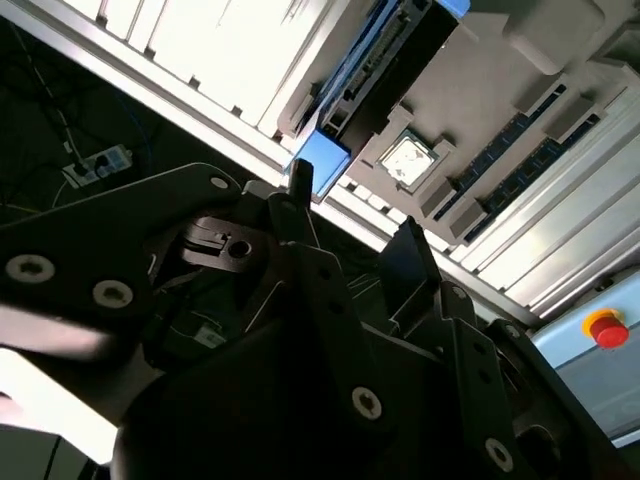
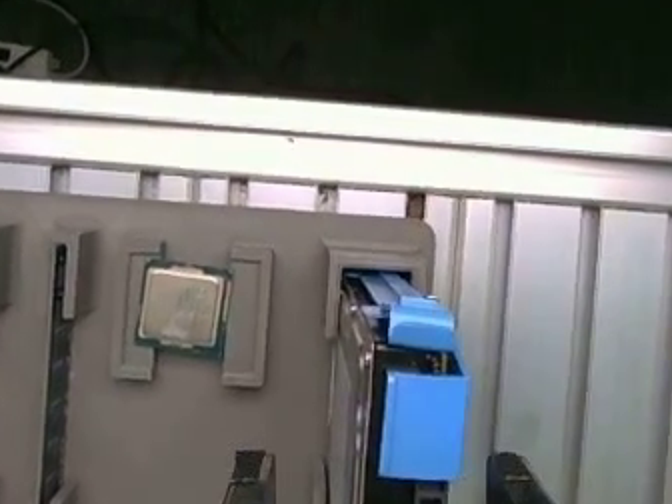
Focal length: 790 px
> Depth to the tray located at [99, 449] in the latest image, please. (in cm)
35.2cm
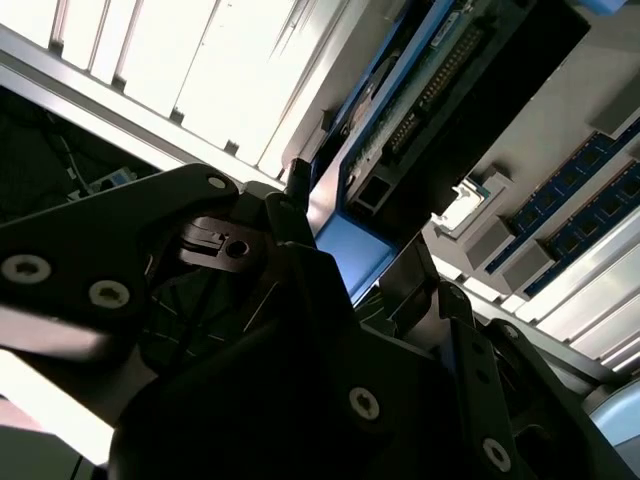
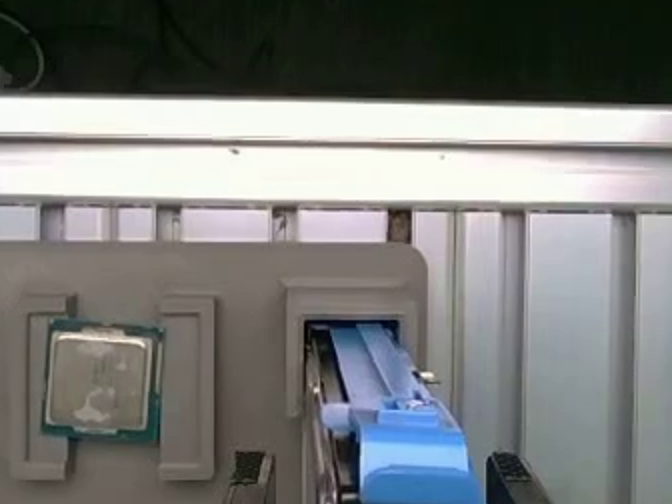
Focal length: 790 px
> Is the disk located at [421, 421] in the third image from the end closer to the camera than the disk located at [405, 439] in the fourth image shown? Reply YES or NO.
NO
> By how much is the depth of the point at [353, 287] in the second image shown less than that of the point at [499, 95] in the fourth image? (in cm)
78.3cm
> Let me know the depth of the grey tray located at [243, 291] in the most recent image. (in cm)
26.8cm
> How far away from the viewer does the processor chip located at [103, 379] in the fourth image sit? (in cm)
25.6cm
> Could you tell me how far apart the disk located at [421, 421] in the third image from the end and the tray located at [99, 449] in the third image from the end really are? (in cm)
20.0cm
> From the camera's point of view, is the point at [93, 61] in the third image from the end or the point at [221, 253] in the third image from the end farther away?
the point at [93, 61] in the third image from the end
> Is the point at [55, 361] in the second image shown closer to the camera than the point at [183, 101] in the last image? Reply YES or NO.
NO
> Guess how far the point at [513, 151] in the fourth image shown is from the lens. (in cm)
27.5cm
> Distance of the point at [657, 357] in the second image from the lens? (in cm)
36.2cm
